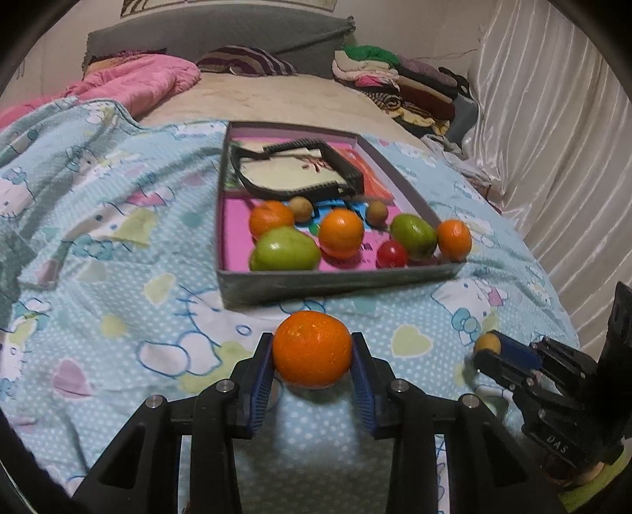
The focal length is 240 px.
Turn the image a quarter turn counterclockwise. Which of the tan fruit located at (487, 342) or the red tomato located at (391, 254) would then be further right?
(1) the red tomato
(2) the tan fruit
2
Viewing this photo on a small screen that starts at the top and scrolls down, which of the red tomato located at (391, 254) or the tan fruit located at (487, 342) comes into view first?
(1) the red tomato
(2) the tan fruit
1
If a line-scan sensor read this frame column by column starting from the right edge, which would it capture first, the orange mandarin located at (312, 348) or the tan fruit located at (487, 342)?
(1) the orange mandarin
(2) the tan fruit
2
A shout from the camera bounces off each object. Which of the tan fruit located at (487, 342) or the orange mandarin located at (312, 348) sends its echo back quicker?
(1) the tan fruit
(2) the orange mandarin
2
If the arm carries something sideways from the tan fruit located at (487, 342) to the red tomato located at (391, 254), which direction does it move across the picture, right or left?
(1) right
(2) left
2
